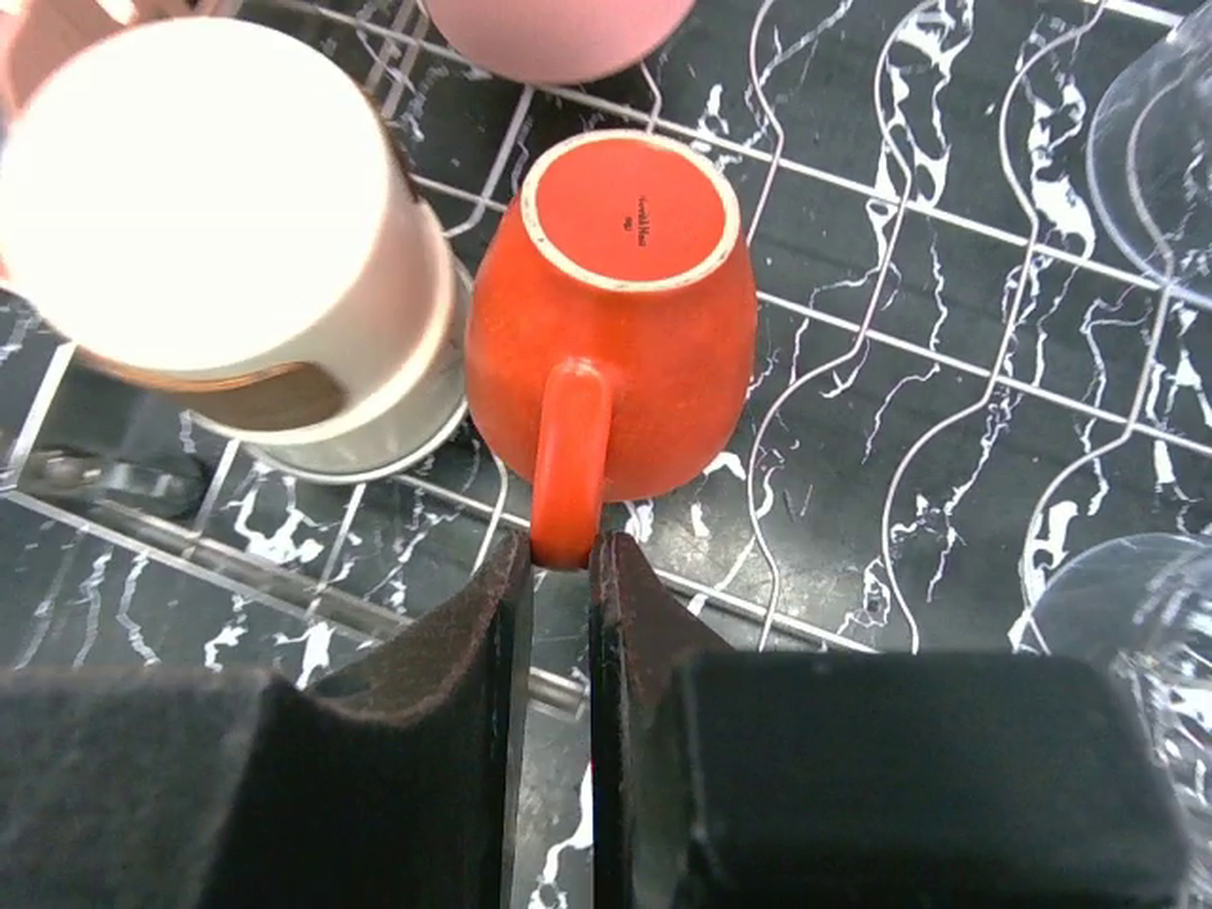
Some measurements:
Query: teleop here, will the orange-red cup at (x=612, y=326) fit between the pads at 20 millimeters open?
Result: no
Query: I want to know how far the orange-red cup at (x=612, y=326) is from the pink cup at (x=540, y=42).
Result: 122 millimeters
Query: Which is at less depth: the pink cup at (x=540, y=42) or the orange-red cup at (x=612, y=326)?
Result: the orange-red cup
